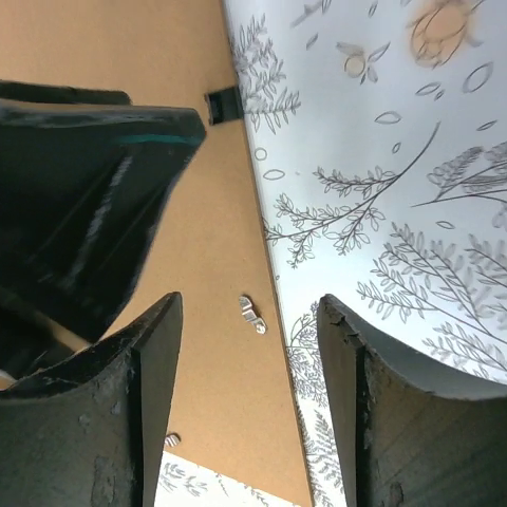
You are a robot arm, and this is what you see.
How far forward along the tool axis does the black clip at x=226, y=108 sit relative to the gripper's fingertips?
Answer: 9.2 cm.
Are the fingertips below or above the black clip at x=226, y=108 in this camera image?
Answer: Below.
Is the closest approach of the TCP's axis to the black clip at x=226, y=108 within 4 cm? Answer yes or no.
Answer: Yes.
